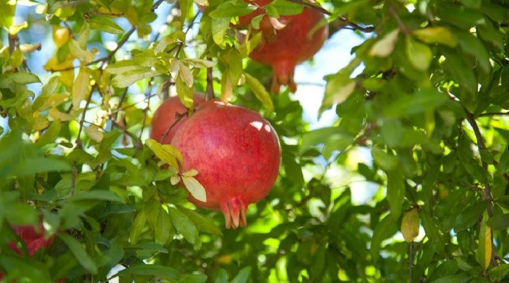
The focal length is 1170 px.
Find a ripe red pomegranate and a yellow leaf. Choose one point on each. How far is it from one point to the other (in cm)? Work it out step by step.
Ripe red pomegranate: at (229, 157), depth ≈ 96.2 cm
Yellow leaf: at (80, 88), depth ≈ 113.6 cm
Gap in the image plane ≈ 16.2 cm
Depth gap = 113.6 − 96.2 = 17.4 cm
Distance = √(gap in the image plane² + depth gap²) = √(16.2² + 17.4²) = 23.8 cm
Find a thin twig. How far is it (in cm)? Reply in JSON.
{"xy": [485, 167], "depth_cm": 106.7}
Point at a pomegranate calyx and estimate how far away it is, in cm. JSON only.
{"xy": [234, 212], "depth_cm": 99.5}
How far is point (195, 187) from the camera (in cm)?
97.0
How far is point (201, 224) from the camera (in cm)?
103.8
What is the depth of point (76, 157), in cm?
106.4
